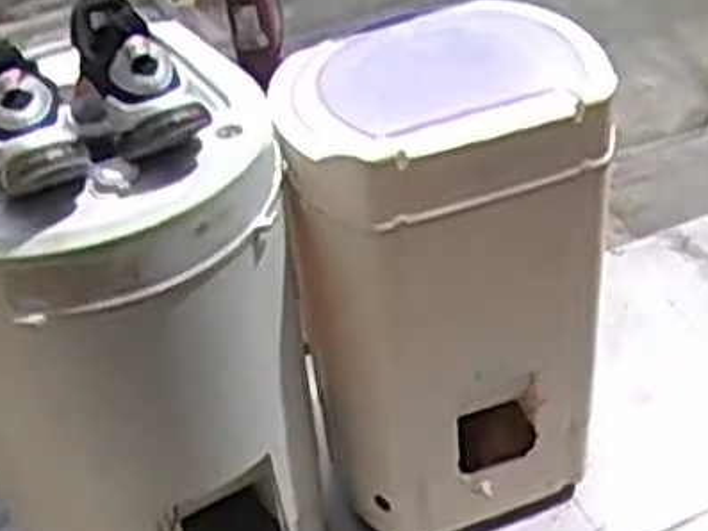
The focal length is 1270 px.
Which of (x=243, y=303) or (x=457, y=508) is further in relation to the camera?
(x=457, y=508)

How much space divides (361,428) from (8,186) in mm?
700

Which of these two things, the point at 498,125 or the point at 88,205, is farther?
the point at 498,125

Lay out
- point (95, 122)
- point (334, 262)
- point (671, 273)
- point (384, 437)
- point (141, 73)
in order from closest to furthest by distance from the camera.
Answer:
point (141, 73), point (95, 122), point (334, 262), point (384, 437), point (671, 273)

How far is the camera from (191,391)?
1.54 meters

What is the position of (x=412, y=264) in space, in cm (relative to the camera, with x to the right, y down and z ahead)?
(7.1, -0.1, 153.8)

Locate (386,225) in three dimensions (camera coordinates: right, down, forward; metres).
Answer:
(0.038, -0.047, 1.491)

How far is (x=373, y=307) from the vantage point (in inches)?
63.69

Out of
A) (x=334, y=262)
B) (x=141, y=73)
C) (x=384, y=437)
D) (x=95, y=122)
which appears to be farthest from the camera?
(x=384, y=437)

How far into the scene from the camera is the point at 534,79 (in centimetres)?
161.0

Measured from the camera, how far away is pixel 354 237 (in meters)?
1.53

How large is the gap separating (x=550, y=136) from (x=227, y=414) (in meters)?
0.53

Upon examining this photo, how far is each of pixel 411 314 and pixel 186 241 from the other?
358 mm

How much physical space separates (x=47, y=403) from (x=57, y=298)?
0.644 feet

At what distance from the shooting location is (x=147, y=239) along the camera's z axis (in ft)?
4.37

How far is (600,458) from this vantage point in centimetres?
206.8

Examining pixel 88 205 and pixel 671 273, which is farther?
pixel 671 273

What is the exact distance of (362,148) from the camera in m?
1.50

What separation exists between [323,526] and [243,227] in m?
0.65

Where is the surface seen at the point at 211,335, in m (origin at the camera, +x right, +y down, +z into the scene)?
(-0.166, 0.083, 1.505)

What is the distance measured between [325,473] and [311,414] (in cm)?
13.3

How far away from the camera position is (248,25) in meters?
2.20

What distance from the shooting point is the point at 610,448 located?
2.10m
